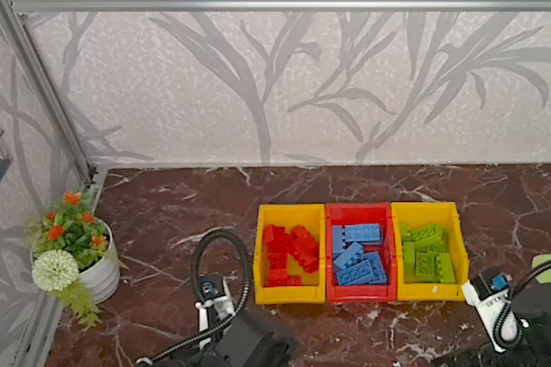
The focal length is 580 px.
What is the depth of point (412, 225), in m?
1.091
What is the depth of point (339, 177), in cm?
122.2
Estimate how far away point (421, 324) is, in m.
0.998
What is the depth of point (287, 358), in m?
0.618
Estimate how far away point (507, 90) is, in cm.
113.8
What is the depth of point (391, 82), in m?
1.120
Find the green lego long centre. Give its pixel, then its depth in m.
(420, 264), 1.044 m
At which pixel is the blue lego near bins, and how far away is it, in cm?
(353, 233), 108.5 cm
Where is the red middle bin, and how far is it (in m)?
(339, 215), 1.112 m
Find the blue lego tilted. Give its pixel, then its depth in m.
(356, 266), 1.033 m
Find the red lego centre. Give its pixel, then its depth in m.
(280, 244), 1.040 m
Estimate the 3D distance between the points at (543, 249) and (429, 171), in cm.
28.2
